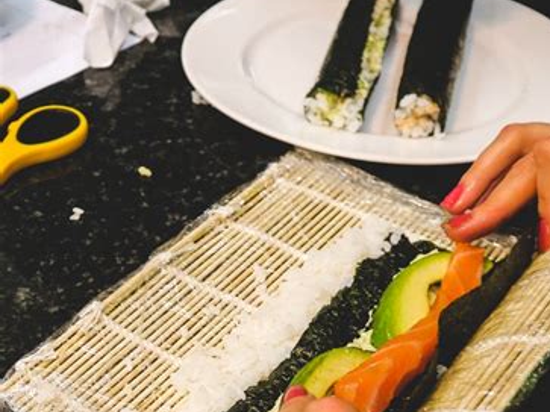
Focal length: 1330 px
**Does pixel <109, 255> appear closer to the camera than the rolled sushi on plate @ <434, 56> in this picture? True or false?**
True

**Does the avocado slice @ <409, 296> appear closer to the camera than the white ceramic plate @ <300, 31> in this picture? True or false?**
True

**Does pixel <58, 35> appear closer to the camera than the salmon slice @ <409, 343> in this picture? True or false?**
False

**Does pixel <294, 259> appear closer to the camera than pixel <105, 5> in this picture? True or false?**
True

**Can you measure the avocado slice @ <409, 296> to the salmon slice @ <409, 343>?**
Roughly 5.9cm

